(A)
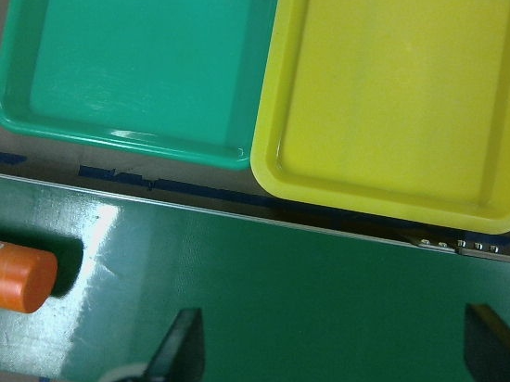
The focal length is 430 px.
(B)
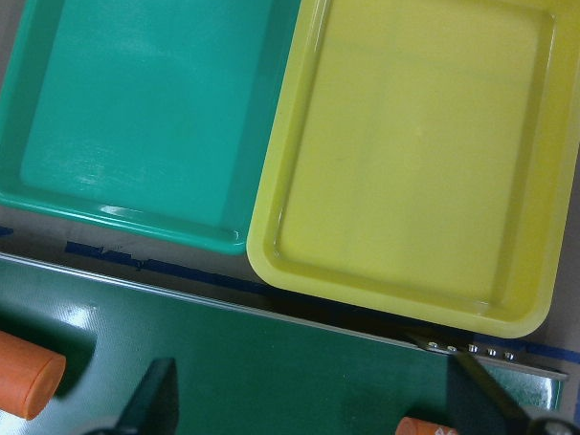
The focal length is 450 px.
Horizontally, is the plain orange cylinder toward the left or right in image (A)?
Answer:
left
